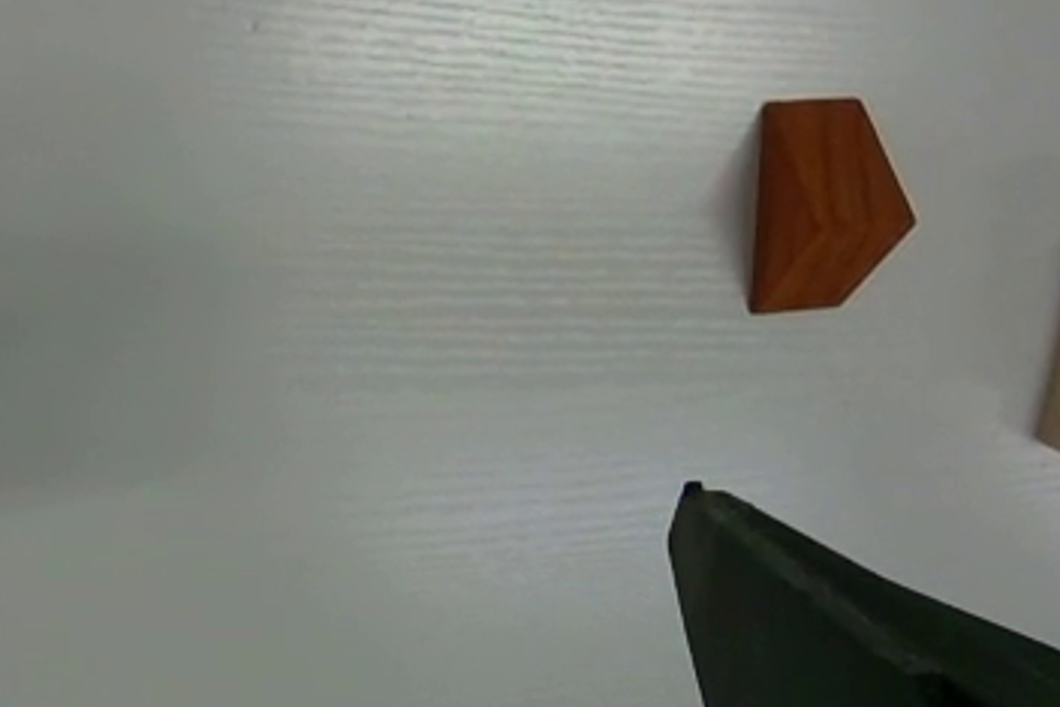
- Before I do anything, I need to know how wide the block at (835, 212) is. Give it in millimeters.
- Width-wise, the block at (835, 212) comes in at 38 millimetres.
- Work out how long the block at (835, 212) is. Give it in millimeters.
- In the real world, the longest dimension of the block at (835, 212) is about 56 millimetres.
- What's the distance from my viewpoint to the block at (835, 212) (millimeters)?
- The distance from the camera to the block at (835, 212) is 298 millimetres.
